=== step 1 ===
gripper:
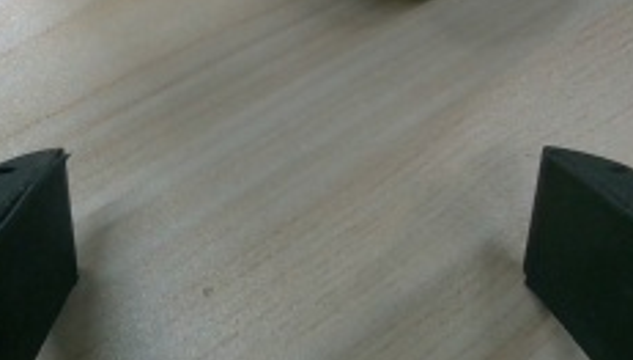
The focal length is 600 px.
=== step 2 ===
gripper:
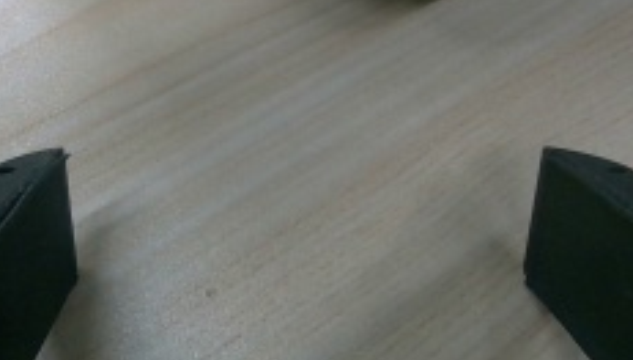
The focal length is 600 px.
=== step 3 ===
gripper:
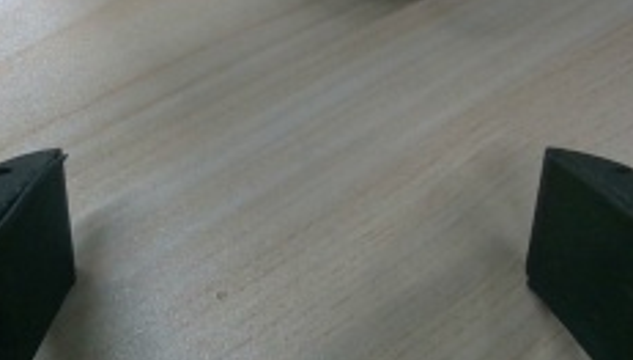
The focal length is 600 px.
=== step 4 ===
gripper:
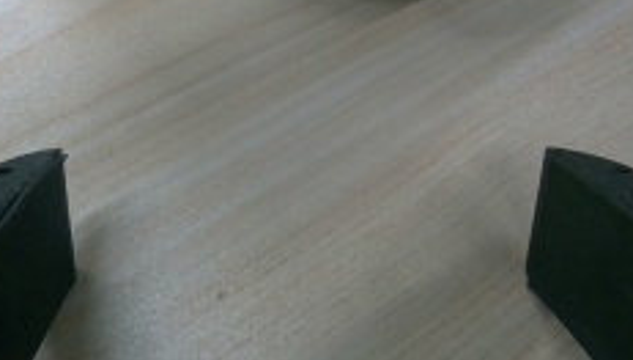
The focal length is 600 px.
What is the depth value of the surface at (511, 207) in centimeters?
Approximately 11.9 cm.
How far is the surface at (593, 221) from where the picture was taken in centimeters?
About 8.2 cm from the camera.
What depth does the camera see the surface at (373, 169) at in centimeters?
Close to 11.9 cm.
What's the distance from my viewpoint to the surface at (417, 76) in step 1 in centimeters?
Somewhere near 13.0 cm.
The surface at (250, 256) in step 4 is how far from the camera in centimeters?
About 10.8 cm from the camera.
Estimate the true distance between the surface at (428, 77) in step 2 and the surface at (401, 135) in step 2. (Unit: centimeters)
About 1.6 cm apart.
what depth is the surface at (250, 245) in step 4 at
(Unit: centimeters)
Estimated at 10.9 cm.
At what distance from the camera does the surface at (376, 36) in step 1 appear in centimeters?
The camera is 13.4 cm from the surface at (376, 36) in step 1.
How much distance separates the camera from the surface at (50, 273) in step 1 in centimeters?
The surface at (50, 273) in step 1 sits about 7.9 cm away.
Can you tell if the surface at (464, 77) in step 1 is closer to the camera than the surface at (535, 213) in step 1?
No
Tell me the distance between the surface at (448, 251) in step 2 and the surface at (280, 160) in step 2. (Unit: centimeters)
roughly 3.5 cm
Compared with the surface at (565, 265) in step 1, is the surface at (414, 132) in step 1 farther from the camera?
Yes
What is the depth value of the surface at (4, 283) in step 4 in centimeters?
Somewhere near 6.8 cm.
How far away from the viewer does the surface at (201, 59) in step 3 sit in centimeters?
Somewhere near 12.6 cm.
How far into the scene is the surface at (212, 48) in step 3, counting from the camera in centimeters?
I'd estimate 12.7 cm.
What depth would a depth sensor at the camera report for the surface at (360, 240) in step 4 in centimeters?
About 11.2 cm.
